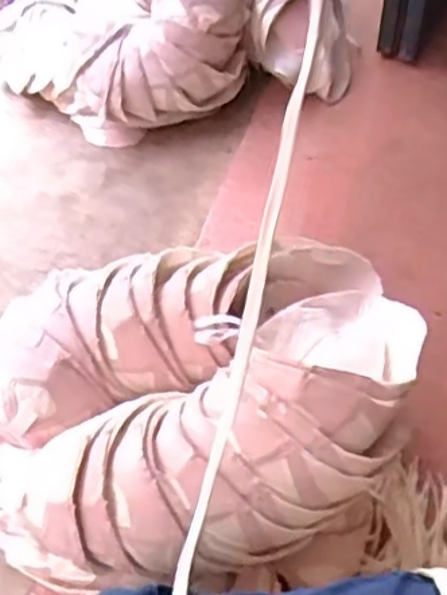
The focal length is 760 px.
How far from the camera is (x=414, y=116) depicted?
1.415 meters

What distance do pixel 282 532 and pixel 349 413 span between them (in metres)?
0.122

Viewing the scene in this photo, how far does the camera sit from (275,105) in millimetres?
1458

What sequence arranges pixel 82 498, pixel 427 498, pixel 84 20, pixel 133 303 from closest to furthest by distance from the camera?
pixel 82 498, pixel 133 303, pixel 427 498, pixel 84 20

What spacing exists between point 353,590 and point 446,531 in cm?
51.2

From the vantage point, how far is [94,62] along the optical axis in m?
1.272

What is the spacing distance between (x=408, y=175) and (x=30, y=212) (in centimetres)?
67.6

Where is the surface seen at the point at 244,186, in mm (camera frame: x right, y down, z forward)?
(36, -191, 1287)

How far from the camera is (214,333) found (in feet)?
2.559

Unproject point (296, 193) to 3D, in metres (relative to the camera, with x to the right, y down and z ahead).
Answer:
(0.125, -0.178, 1.282)

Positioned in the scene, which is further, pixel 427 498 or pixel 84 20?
pixel 84 20

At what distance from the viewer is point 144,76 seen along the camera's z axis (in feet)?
4.226

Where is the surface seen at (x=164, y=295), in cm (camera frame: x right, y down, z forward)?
(-6.3, -0.3, 81.3)

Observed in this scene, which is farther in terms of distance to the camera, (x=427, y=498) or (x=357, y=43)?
(x=357, y=43)

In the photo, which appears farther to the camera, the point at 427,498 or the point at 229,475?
the point at 427,498

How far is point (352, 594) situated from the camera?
1.466 feet

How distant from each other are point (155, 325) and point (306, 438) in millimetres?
198

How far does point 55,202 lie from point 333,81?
57.5 centimetres

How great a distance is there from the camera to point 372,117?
1426mm

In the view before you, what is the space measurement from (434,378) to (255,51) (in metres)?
0.681

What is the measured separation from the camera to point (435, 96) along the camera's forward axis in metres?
1.464

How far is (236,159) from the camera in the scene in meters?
1.373

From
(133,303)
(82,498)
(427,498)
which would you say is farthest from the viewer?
(427,498)
